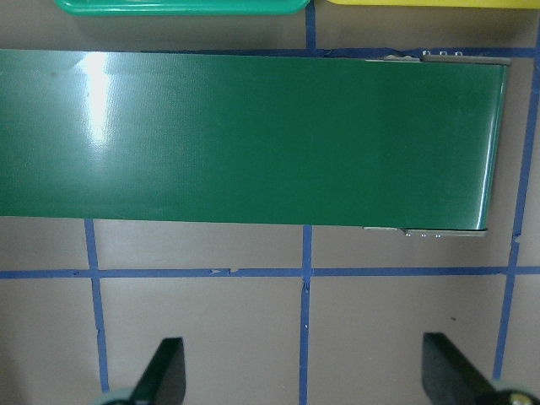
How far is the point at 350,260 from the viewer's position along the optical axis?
0.45 m

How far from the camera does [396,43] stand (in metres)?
0.40

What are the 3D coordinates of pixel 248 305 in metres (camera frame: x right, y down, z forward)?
(-0.028, 0.121, 0.464)

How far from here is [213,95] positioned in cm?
34.8

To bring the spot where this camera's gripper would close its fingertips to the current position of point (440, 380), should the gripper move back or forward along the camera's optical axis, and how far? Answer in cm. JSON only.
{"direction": "back", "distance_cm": 3.1}

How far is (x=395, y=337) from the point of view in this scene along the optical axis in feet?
1.55

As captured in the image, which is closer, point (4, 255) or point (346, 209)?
point (346, 209)

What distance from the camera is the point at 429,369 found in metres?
0.14

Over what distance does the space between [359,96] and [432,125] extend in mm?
71

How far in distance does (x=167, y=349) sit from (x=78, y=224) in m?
0.36

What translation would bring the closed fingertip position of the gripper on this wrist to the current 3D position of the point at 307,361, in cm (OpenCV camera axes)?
(3.2, 13.7, 32.1)

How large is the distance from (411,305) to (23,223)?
45.8 centimetres

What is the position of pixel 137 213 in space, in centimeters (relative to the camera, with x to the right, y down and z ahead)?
(-12.5, 1.1, 36.7)

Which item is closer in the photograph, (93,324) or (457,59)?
(457,59)

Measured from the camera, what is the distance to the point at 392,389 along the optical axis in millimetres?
490

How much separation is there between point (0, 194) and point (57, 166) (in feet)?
0.19

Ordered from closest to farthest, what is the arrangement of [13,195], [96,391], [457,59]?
[457,59] → [13,195] → [96,391]

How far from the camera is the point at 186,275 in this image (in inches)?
17.96

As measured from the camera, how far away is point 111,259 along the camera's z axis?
0.45 metres

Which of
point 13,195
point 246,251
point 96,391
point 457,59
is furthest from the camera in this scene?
point 96,391

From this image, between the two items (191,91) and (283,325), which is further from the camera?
(283,325)

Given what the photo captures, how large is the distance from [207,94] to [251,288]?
229 mm

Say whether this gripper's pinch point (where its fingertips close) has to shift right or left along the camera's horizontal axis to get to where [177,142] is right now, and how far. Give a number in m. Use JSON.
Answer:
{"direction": "left", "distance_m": 0.097}

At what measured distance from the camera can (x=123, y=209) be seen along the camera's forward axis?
0.37 m

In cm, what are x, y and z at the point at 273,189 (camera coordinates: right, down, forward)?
(0.2, -1.2, 36.4)

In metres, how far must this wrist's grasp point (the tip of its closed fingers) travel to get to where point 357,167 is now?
0.23

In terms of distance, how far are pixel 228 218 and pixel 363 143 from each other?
5.58 inches
